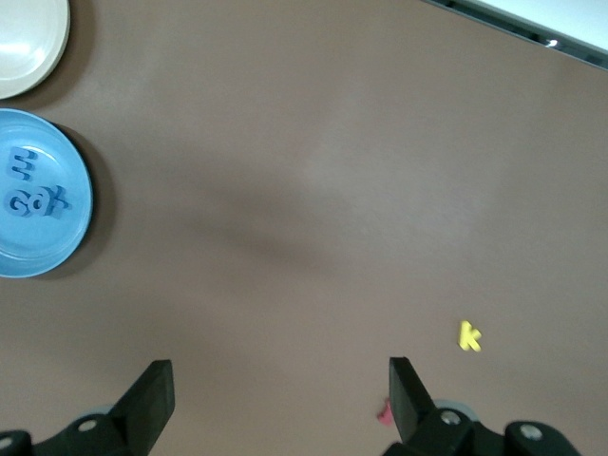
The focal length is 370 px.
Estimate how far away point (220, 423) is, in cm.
46.3
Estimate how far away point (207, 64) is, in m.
0.42
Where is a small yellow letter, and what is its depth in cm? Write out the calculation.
Position in the image: (470, 335)
Edges: (469, 322), (469, 350)
Apparent span = 350 - 322 = 28 px
Real span ≈ 3.4 cm
Depth = focal length × real span / apparent span = 370 × 3.4 / 28 = 44.9 cm
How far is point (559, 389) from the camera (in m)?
0.43
